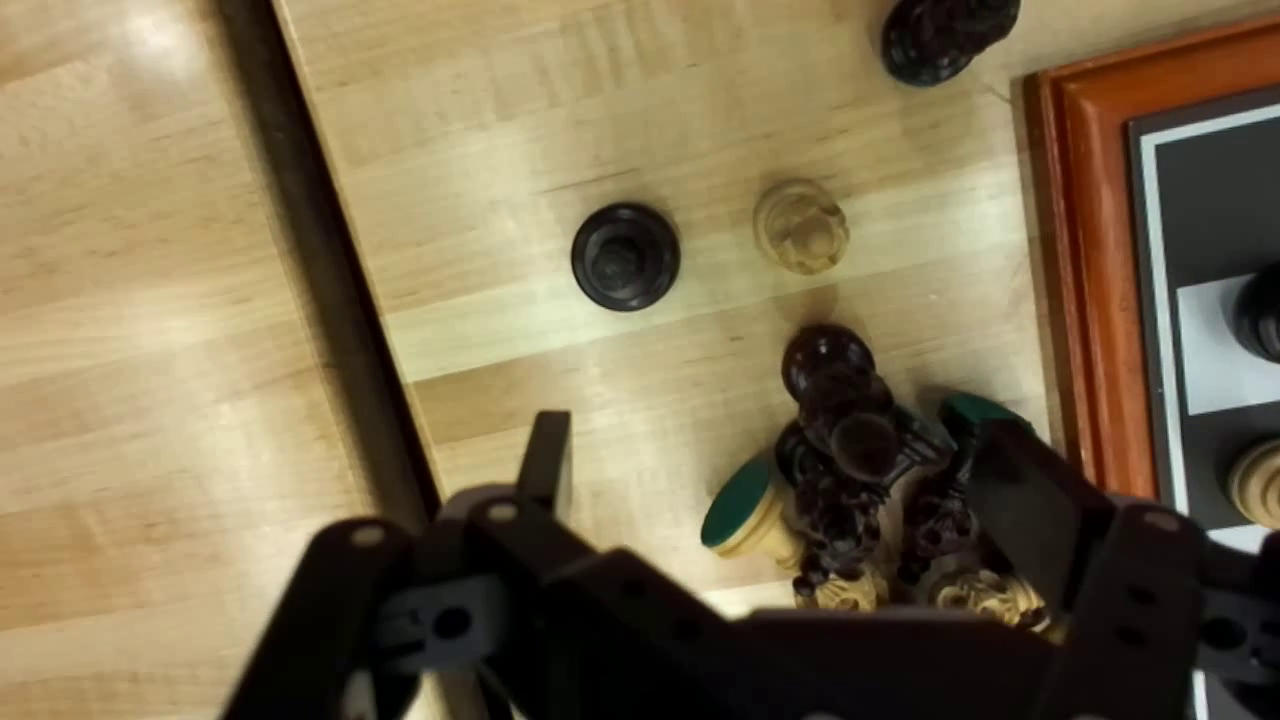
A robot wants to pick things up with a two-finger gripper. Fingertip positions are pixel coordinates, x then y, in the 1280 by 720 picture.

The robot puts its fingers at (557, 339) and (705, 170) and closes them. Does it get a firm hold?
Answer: Yes

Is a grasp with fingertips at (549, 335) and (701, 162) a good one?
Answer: Yes

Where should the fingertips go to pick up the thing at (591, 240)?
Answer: [[571, 188], [680, 322]]

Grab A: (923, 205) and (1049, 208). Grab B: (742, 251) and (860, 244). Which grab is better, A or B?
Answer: B

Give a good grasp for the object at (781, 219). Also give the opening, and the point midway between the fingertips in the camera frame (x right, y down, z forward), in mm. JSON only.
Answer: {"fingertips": [[756, 287], [849, 168]], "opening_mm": 43, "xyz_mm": [48, -39, 218]}

